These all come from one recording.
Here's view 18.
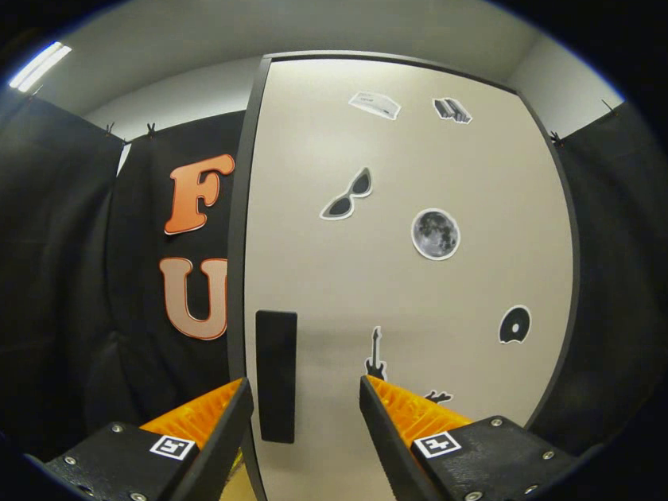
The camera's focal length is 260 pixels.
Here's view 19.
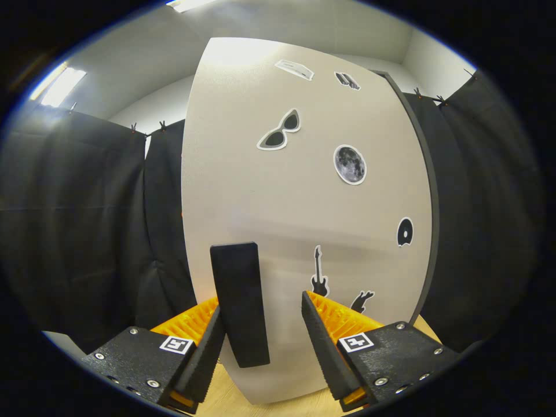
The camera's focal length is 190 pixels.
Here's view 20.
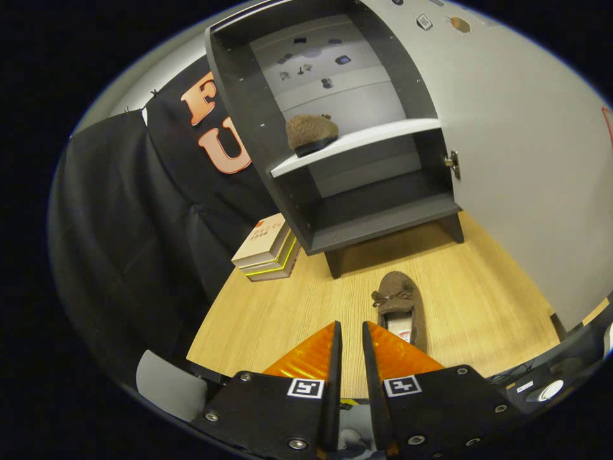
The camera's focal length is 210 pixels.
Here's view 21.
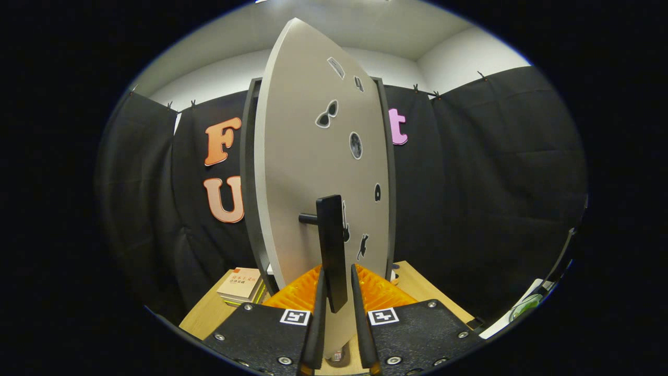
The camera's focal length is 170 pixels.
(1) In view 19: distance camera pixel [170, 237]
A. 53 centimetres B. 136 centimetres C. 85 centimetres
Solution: C
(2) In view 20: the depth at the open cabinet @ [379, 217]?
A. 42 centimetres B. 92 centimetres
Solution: A
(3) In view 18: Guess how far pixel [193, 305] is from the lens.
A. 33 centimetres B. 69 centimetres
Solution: B
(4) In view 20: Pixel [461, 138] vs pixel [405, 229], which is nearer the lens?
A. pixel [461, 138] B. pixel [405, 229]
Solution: A
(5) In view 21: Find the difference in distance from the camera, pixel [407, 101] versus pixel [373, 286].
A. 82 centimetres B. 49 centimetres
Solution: A
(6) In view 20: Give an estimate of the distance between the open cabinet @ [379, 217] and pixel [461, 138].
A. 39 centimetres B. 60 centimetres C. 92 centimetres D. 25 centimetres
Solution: D
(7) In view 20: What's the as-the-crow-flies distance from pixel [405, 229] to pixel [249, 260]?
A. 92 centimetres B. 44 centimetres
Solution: B
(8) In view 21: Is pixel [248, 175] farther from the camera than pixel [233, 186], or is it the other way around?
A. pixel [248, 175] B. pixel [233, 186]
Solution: B
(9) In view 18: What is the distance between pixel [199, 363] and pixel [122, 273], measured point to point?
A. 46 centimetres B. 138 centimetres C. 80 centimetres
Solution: A
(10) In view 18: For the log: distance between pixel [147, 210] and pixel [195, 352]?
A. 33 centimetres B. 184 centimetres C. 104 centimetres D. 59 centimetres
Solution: D
